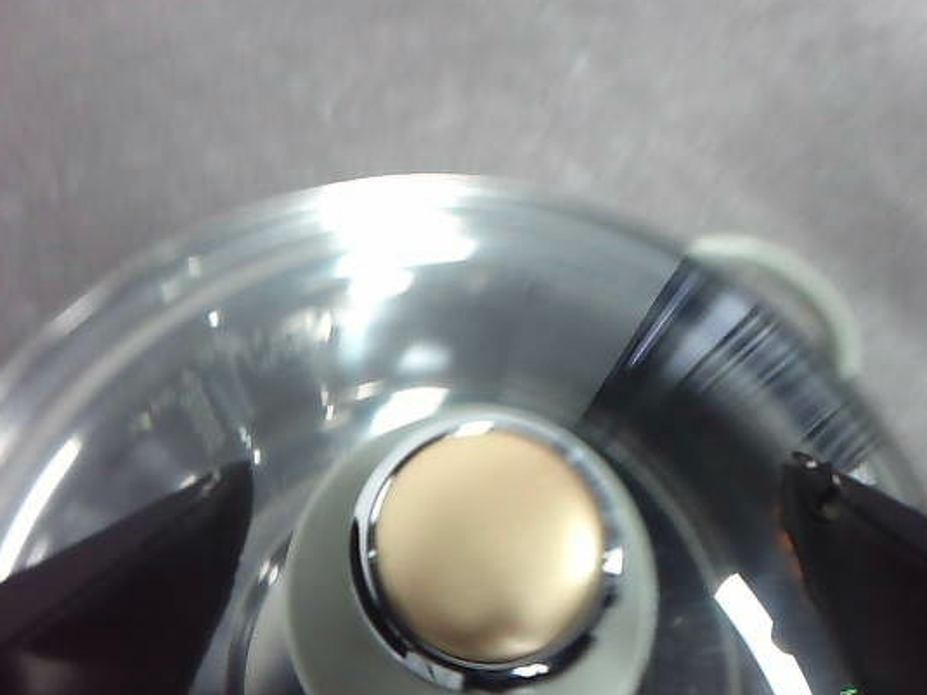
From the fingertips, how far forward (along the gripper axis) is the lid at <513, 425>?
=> About 0.018 m along the axis.
